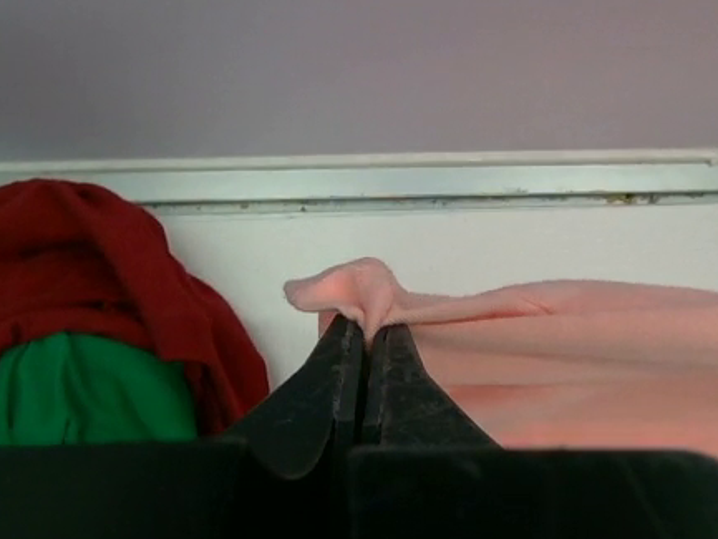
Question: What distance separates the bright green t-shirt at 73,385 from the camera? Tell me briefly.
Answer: The camera is 29.0 cm from the bright green t-shirt at 73,385.

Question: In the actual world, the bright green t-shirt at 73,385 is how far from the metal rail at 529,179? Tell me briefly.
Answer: About 29.0 cm apart.

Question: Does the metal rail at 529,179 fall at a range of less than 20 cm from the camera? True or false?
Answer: False.

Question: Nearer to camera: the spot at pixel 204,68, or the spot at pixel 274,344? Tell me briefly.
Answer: The spot at pixel 204,68 is closest.

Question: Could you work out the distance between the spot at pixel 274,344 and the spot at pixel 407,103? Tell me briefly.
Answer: Straight line: 15.6 cm.

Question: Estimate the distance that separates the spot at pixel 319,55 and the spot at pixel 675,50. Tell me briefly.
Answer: It comes to 17.5 cm.

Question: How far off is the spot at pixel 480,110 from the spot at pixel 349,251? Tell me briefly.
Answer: Estimated: 11.4 cm.

